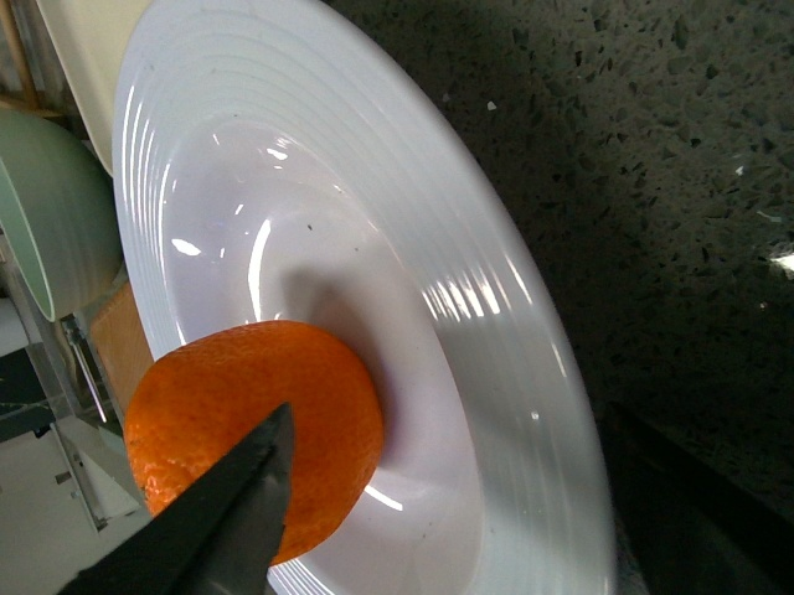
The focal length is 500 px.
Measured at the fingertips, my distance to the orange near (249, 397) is 5 cm.
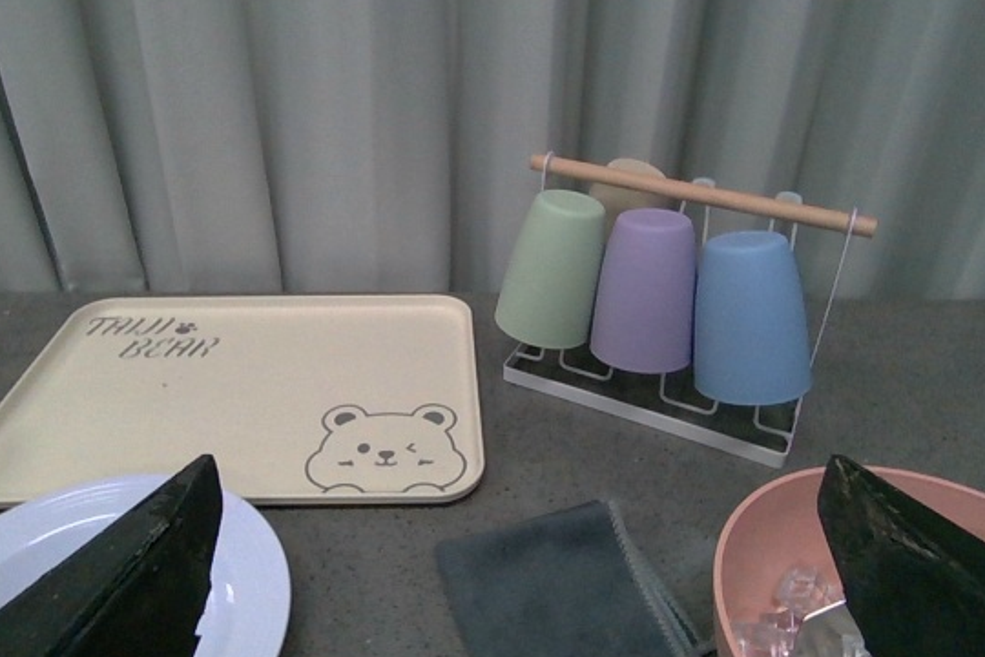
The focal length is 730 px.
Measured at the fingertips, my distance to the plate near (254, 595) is 35 cm.
